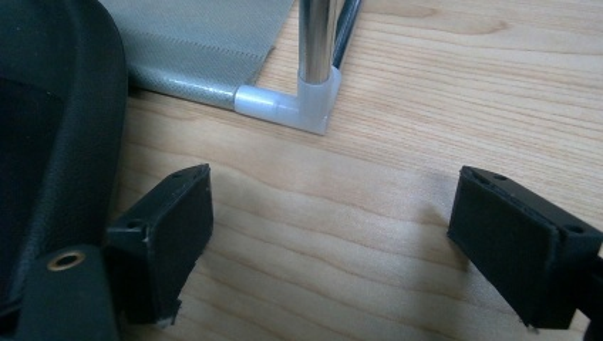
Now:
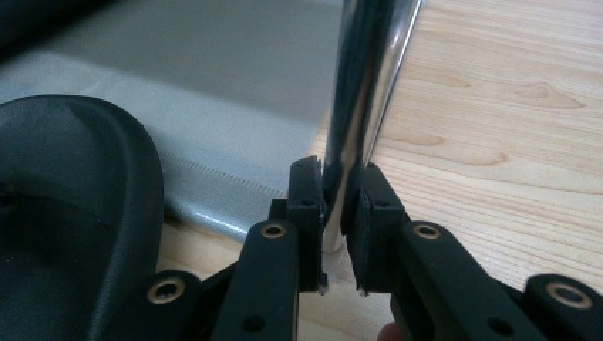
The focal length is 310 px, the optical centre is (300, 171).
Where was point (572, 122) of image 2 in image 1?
out of view
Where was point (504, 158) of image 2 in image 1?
[504, 26]
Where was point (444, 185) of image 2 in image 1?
[437, 55]
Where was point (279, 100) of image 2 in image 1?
out of view
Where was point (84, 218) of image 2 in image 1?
[34, 94]
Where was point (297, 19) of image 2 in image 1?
out of view
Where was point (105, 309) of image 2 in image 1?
[61, 166]
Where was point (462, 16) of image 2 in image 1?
out of view
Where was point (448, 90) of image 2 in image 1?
out of view
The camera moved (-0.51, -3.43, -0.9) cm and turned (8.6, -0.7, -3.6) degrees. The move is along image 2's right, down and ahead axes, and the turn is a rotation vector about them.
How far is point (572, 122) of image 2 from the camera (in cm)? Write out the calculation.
In image 1: out of view, so can't triangulate
Depth by eye ≈ 18.2 cm
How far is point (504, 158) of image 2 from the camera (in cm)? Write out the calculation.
In image 1: (504, 26)
Lens distortion: small
Without the rotation = (504, 26) rotated by (-8.6, 0.7, 3.6) degrees = (505, 91)
Disparity in y = 91 − 158 = -67 px
Pixels from centre = 91 − 171 = -80 px
Depth = (focal length × move down − pixels from centre × move ahead) / disparity = (310 × (-3.43) − (-80) × (-0.9)) / (-67) = (-1063.3 − 72) / (-67) = -1135.3 / (-67) = 16.9 cm
